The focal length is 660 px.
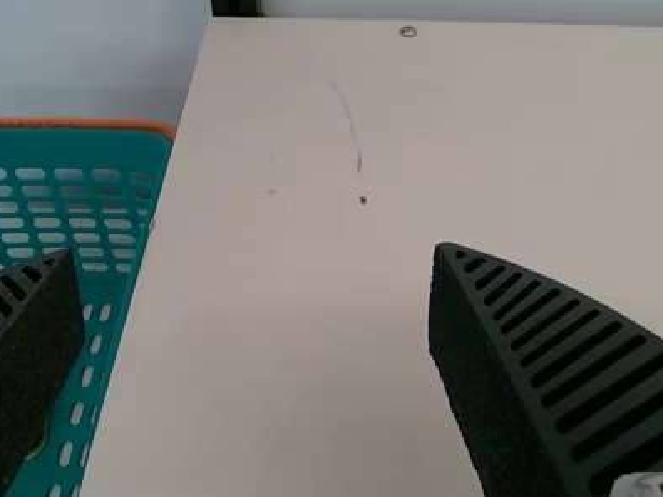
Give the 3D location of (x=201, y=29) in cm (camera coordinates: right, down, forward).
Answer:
(-11.8, -19.9, 58.8)

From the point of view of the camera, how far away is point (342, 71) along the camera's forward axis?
1.624ft

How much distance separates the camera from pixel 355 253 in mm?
377

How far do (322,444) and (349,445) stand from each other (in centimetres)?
1.2

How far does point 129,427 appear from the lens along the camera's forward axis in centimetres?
29.8

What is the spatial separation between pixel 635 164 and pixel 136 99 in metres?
0.45

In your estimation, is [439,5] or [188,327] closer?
[188,327]

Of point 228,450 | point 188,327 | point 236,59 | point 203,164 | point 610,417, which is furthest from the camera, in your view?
point 236,59

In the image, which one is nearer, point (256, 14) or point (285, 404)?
point (285, 404)

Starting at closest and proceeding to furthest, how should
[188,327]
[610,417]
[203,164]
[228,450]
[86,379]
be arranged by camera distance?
[610,417], [228,450], [188,327], [203,164], [86,379]

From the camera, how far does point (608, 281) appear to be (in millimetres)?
374

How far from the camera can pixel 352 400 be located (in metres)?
0.32

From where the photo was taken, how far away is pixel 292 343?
33.4 centimetres

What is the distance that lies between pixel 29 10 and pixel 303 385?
45.9 cm

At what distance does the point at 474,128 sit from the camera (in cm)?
45.9

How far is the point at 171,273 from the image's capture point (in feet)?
1.18

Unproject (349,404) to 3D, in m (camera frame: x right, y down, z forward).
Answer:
(0.008, 0.075, 0.314)

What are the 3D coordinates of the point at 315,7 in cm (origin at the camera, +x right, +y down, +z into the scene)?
(-1.5, -21.4, 58.3)

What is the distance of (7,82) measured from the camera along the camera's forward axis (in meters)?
0.63

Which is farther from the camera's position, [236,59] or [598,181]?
[236,59]

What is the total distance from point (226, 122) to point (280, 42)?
0.11 meters

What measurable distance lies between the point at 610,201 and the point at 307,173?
0.19m

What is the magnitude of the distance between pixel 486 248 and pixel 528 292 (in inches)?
11.06
